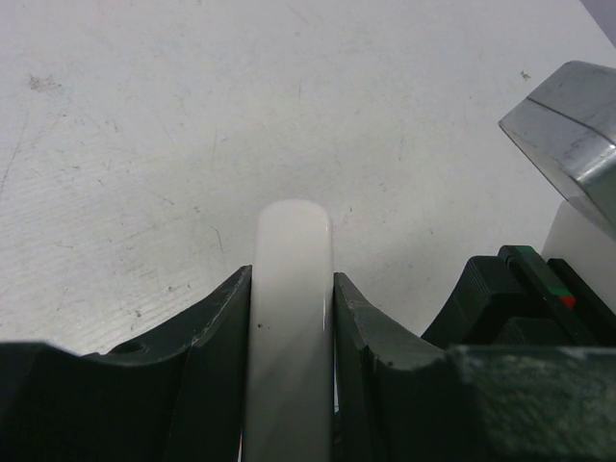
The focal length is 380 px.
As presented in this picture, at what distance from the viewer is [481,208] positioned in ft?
1.095

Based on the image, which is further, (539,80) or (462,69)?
(539,80)

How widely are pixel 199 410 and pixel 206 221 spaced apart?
19.6cm

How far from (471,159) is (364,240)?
143mm

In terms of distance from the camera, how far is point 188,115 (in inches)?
10.99

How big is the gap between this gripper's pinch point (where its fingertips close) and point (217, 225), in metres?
0.127

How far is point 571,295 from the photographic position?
0.362ft

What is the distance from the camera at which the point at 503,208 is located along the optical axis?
1.120 ft

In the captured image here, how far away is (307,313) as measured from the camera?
0.121 metres

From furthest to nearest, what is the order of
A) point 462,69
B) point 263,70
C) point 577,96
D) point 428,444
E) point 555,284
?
point 462,69 > point 263,70 > point 555,284 > point 577,96 > point 428,444

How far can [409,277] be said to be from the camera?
0.957ft

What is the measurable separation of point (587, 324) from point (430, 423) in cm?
8.9

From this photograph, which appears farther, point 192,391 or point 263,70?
point 263,70

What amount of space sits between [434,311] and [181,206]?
202 mm

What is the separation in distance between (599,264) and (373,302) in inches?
6.98

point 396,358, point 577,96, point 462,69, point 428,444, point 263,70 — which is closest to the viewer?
point 428,444

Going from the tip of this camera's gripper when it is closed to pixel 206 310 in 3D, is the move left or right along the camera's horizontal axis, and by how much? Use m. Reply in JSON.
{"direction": "left", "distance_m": 0.021}

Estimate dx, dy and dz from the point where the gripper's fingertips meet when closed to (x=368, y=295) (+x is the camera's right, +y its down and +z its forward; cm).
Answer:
(5.0, 2.7, 12.8)

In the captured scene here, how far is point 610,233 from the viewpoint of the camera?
0.327 feet

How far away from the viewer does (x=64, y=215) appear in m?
0.235

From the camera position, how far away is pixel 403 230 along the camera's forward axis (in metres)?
0.303

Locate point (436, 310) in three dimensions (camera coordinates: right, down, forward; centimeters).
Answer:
(10.0, 5.8, 29.0)

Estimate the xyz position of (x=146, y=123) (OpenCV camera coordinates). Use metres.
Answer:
(-0.113, -0.079, 0.268)

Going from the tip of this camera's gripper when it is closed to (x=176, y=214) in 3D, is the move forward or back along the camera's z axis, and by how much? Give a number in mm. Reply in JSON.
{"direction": "forward", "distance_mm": 105}

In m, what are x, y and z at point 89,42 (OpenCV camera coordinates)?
(-0.158, -0.141, 0.274)

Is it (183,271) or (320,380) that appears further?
(183,271)

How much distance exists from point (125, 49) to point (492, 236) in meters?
0.332
